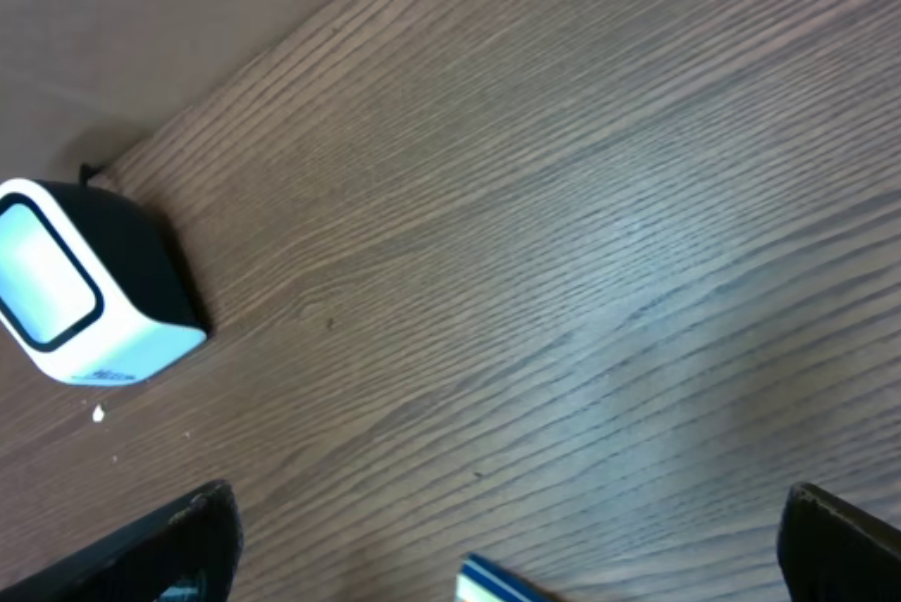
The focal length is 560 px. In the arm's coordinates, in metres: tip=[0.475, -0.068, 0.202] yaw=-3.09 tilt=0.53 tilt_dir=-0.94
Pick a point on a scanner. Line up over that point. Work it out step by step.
Scanner: pixel (73, 285)
Where the gripper would land: (629, 378)
Offset right in the image ~ -0.319 m
Offset up in the image ~ 0.049 m
Image right, in the arm's axes = (cos(yaw), sin(yaw)) = (cos(-3.09), sin(-3.09)) = (-0.999, -0.052)
Image up, in the arm's axes = (-sin(yaw), cos(yaw)) = (0.052, -0.999)
Move = offset right * image right + offset up * image up = -0.319 * (-0.999, -0.052) + 0.049 * (0.052, -0.999) = (0.321, -0.032) m
Goal = tip + move = (0.475, -0.068) + (0.321, -0.032) = (0.796, -0.100) m
Distance to move = sqrt(0.321**2 + (-0.032)**2) = 0.323 m
Lined up before the move (within 0.02 m)? 0.323 >= 0.02, so no
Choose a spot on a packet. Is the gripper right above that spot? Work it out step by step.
Packet: pixel (503, 595)
Where the gripper would land: (629, 378)
Offset right in the image ~ -0.069 m
Offset up in the image ~ -0.125 m
Image right, in the arm's axes = (cos(yaw), sin(yaw)) = (cos(-3.09), sin(-3.09)) = (-0.999, -0.052)
Image up, in the arm's axes = (-sin(yaw), cos(yaw)) = (0.052, -0.999)
Move = offset right * image right + offset up * image up = -0.069 * (-0.999, -0.052) + (-0.125) * (0.052, -0.999) = (0.062, 0.128) m
Goal = tip + move = (0.475, -0.068) + (0.062, 0.128) = (0.537, 0.060) m
Distance to move = sqrt(0.062**2 + 0.128**2) = 0.142 m
Lined up (within 0.02 m)? 0.142 >= 0.02, so no
